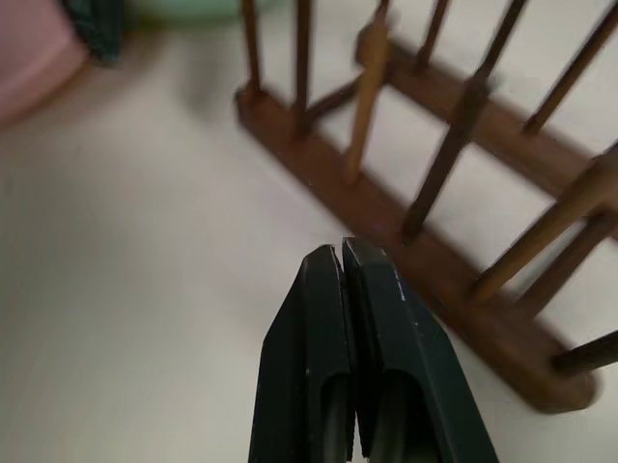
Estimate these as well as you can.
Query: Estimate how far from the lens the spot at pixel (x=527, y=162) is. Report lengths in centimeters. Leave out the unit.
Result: 21.3
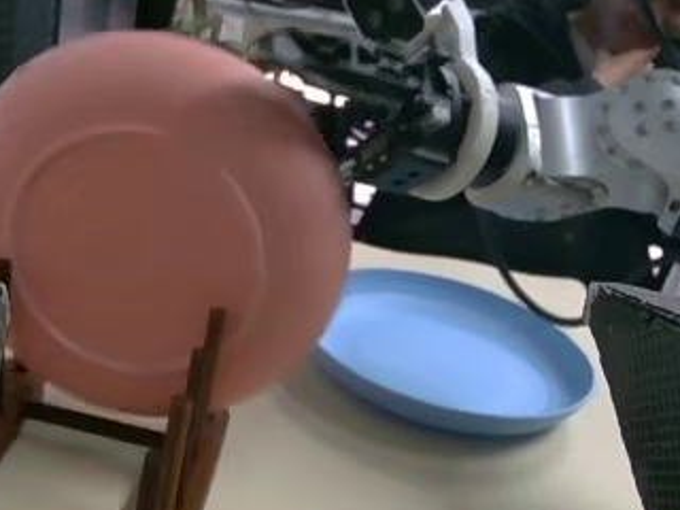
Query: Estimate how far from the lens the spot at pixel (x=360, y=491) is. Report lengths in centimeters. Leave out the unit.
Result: 41.9
